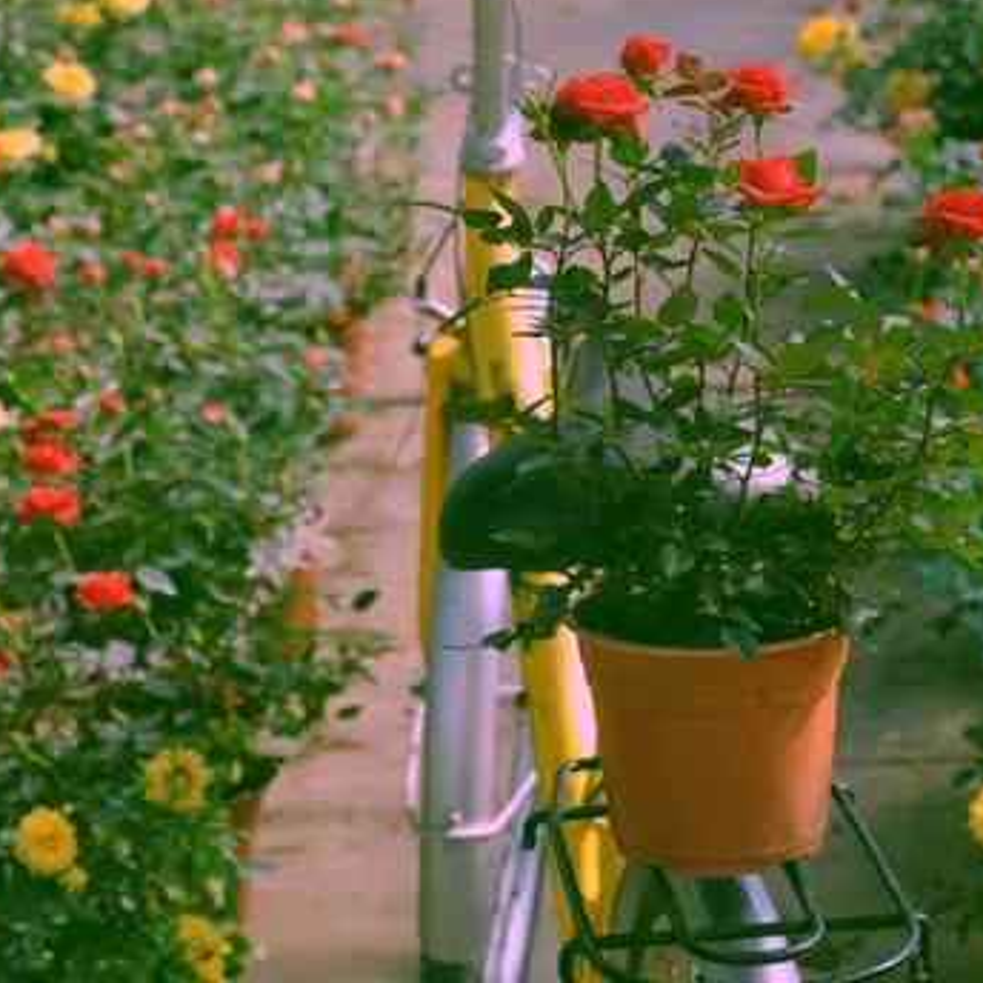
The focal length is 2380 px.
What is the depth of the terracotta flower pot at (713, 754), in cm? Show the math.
Edge pixels: (578, 645), (850, 645)
True size ≈ 15.5 cm
Size in pixels = 850 - 578 = 272 px
Distance = focal length × true size / size in pixels = 2380 × 15.5 / 272 = 135.6 cm
